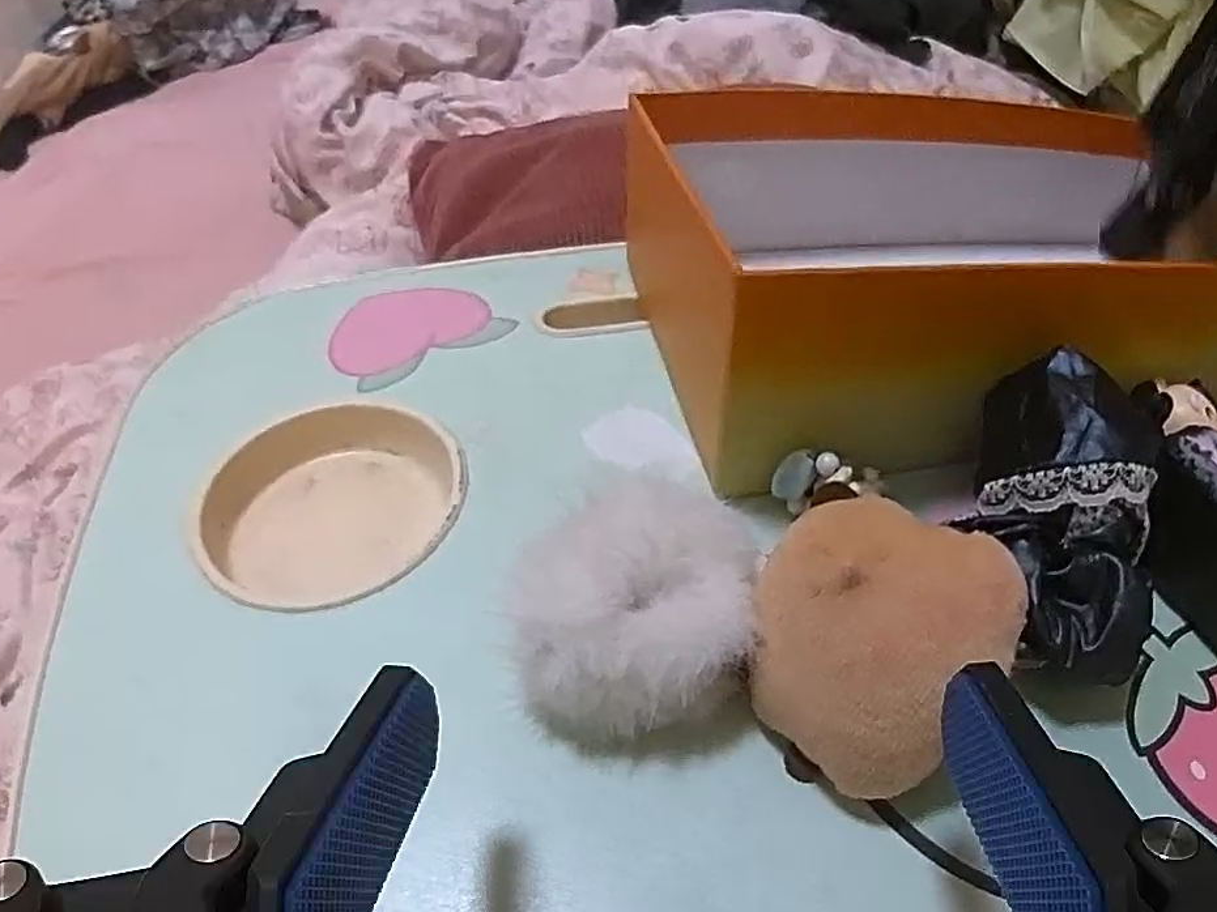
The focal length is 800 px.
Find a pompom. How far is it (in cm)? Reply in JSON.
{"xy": [658, 668], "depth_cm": 14.7}
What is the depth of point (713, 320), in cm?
18.2
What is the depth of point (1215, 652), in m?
0.178
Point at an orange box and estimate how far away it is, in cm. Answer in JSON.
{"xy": [868, 295], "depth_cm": 17.1}
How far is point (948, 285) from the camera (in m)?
0.173
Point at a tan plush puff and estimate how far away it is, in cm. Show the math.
Position in the image: (875, 602)
Edge pixels: (795, 743), (946, 529)
Size in pixels = √((946 − 795)² + (743 − 529)²) = 262 px
Real size ≈ 5.1 cm
Depth = focal length × real size ÷ size in pixels = 800 × 5.1 ÷ 262 = 15.6 cm
